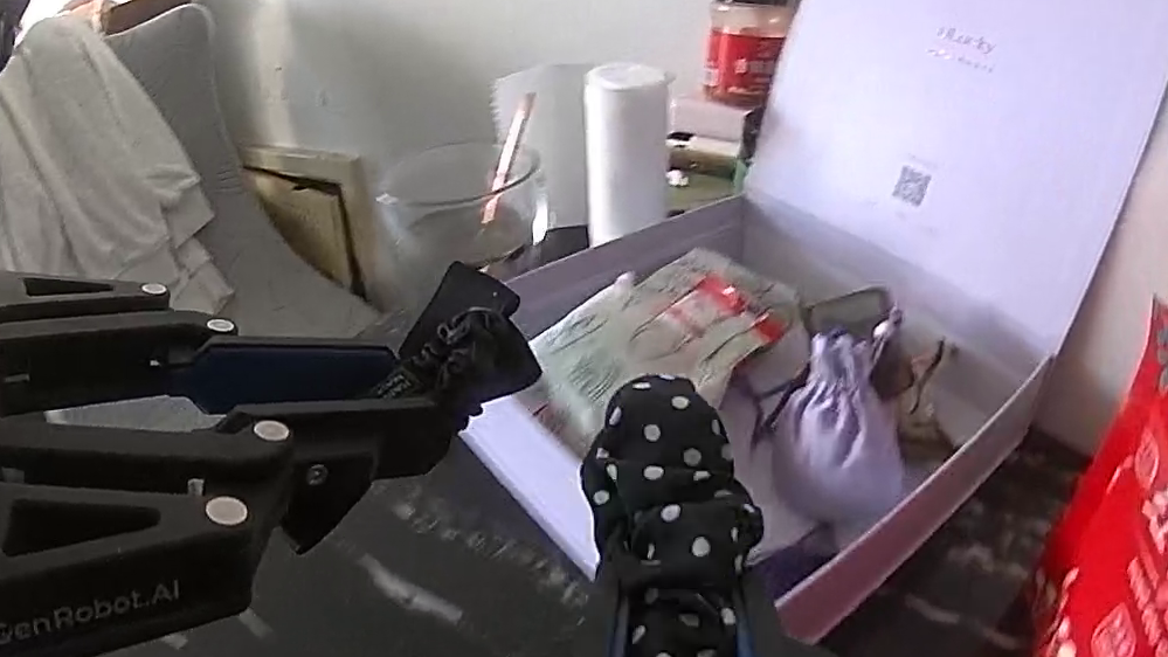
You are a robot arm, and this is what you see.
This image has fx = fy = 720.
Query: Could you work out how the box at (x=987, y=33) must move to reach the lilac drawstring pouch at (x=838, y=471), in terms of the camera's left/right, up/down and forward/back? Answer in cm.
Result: Left by 10.1 cm / down by 22.6 cm / back by 3.7 cm
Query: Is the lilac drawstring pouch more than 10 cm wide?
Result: No
